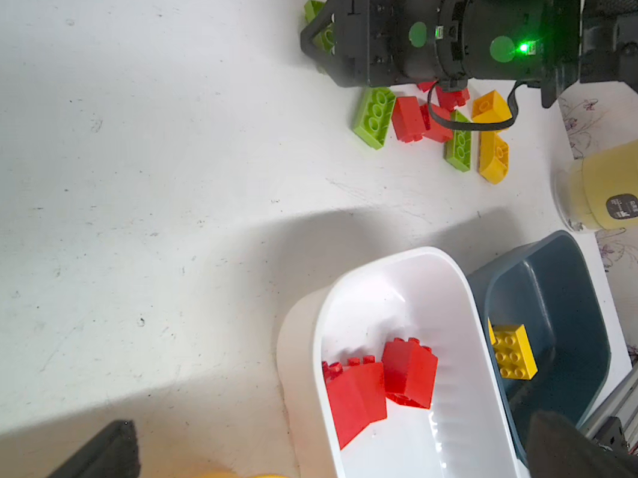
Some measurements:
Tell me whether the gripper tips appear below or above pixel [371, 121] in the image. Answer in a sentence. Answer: The gripper tips appear below pixel [371, 121] in the image.
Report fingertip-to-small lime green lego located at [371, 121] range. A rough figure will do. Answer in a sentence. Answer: The small lime green lego located at [371, 121] lies roughly 321 millimeters from the fingertips.
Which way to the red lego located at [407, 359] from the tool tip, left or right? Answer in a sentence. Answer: Relative to the gripper, the red lego located at [407, 359] is on the right.
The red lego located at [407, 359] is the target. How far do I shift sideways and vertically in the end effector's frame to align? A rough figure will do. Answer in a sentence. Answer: To center the red lego located at [407, 359] on the tool axis, the gripper moves 57 millimeters to the right and 152 millimeters down.
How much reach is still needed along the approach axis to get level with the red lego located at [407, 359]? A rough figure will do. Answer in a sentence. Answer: The approach-axis offset between the TCP and the red lego located at [407, 359] is 171 millimeters.
